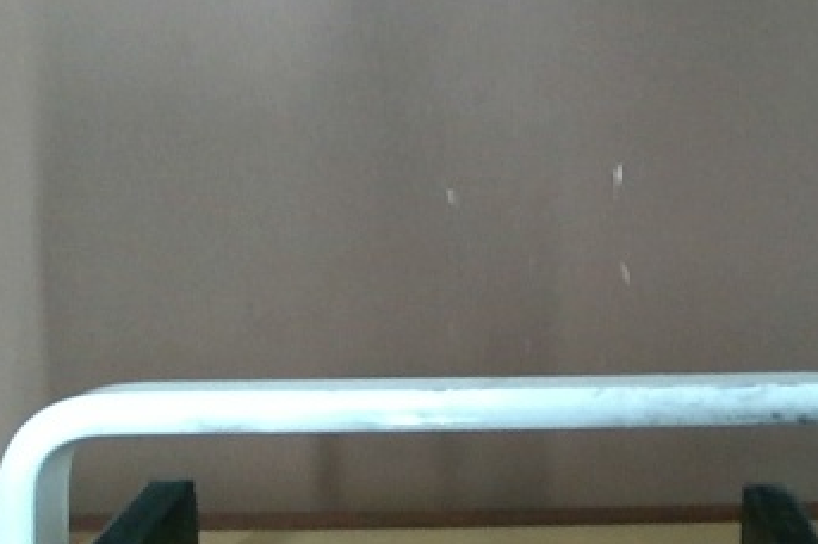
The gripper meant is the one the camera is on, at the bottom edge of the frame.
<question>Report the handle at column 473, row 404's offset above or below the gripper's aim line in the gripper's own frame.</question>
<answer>2.0 centimetres up</answer>
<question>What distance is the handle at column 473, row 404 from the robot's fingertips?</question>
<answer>Around 2.3 centimetres</answer>
